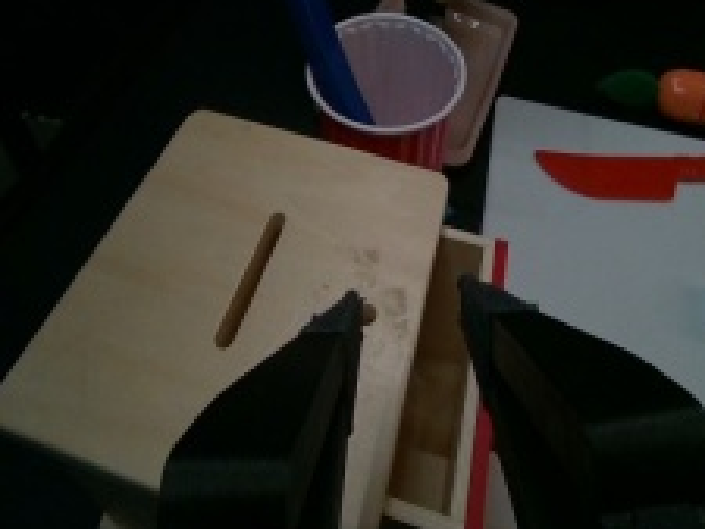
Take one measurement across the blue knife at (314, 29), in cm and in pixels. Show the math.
Real span ≈ 1.9 cm
Edges: (303, 34), (332, 23)
Apparent span = √((332 - 303)² + (34 - 23)²) = 31 px
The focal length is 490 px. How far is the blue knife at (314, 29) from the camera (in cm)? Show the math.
Distance from the camera = focal length · real span / apparent span = 490 · 1.9 / 31 = 30.0 cm
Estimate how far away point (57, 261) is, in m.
0.338
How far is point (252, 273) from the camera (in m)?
0.209
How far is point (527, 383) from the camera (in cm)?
9.5
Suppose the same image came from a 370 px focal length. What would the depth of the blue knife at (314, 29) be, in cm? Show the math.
Distance from the camera = focal length · real span / apparent span = 370 · 1.9 / 31 = 22.7 cm
